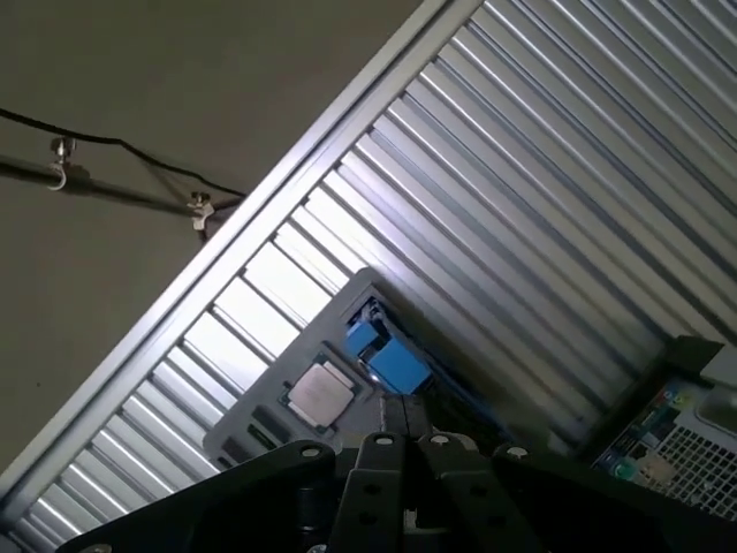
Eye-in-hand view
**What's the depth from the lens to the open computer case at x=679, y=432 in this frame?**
12.8 inches.

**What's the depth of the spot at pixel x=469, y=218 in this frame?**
14.9 inches.

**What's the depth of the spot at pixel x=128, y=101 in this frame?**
45.1 inches.

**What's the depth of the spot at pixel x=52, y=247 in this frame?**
45.6 inches.

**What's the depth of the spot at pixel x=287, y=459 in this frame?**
4.1 inches.

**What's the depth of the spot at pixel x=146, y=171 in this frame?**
45.3 inches.

